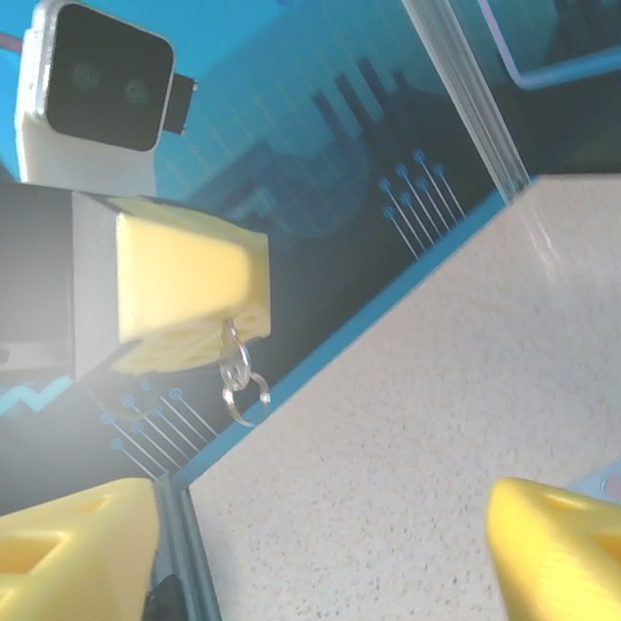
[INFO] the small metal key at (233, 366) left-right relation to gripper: Left
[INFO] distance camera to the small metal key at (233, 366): 14.5 centimetres
